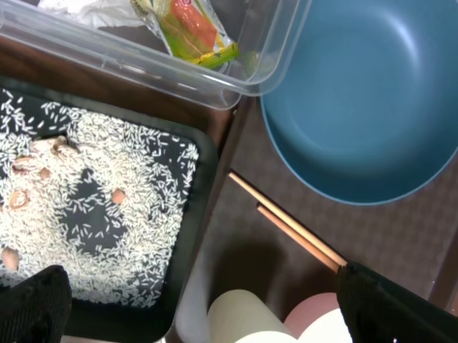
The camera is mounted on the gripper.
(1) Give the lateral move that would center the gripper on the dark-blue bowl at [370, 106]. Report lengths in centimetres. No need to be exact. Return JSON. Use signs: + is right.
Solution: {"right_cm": 17}
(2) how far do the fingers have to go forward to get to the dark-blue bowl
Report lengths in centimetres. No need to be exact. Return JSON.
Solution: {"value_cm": 24}
